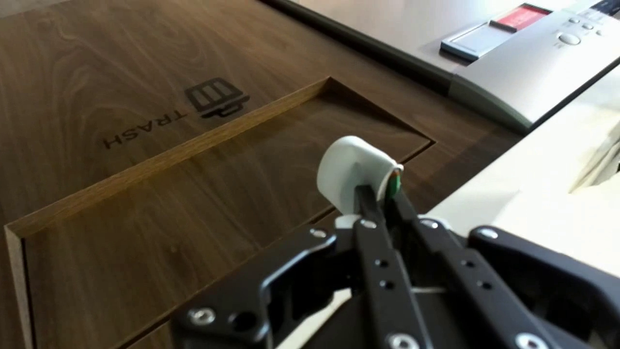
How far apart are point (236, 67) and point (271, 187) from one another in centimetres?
20.1

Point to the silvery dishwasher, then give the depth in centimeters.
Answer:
(514, 77), 35.7 centimeters

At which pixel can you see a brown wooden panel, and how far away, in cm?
(169, 218), 29.4 cm

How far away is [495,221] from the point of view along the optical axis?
9.49 inches

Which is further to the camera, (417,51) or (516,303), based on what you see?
(417,51)

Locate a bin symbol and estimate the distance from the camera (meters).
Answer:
(215, 95), 0.399 meters

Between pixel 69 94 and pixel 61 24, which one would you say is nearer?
pixel 69 94

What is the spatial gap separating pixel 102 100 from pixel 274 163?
224mm

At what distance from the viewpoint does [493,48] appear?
15.52 inches

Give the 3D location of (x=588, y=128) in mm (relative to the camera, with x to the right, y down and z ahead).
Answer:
(237, -41, 306)

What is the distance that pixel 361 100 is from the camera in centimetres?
38.8

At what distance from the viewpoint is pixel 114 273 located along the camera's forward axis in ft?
0.85

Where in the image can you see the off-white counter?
(523,203)

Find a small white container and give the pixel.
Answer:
(345, 167)

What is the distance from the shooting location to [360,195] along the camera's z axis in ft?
0.52

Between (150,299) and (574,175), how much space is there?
359 millimetres

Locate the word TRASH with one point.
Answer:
(145, 128)

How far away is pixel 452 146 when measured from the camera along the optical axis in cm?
32.3

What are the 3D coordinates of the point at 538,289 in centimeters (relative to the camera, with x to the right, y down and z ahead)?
(6.7, 3.4, 10.5)

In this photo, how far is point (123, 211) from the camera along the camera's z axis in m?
0.30

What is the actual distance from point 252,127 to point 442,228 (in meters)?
0.28

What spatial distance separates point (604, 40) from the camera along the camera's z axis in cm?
39.4

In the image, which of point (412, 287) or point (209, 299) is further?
point (412, 287)
